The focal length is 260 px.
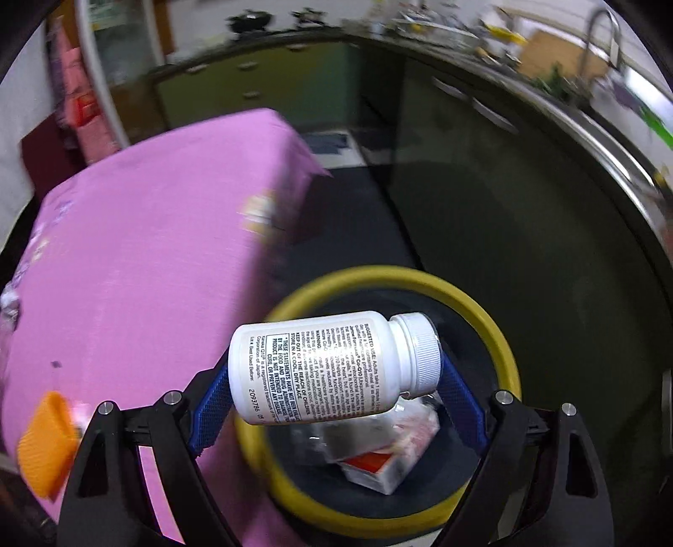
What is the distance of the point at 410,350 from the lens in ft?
0.291

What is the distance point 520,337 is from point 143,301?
0.611 m

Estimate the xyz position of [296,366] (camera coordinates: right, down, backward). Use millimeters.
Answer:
(-13, 29, -83)

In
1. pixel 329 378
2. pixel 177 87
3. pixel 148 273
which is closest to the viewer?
pixel 329 378

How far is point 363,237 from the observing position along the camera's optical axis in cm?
110.4

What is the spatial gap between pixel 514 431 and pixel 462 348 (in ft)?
0.555

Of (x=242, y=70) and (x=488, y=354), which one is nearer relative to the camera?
(x=488, y=354)

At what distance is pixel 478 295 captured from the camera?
0.588 meters

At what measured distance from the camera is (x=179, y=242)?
193 millimetres

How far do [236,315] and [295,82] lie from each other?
170.0 cm

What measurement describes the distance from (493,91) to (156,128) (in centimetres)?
180.9

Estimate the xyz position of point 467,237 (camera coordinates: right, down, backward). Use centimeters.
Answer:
(34.0, -10.5, -59.6)

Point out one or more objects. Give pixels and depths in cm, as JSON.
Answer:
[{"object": "yellow-rimmed trash bin", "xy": [500, 336], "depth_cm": 18.7}, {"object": "white pill bottle", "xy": [332, 368], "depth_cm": 8.3}]

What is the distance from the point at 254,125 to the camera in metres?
0.278

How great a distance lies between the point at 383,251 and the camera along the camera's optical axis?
1.058 meters

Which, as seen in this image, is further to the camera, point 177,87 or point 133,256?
point 177,87

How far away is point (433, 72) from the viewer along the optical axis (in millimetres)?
500

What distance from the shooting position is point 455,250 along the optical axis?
671 mm
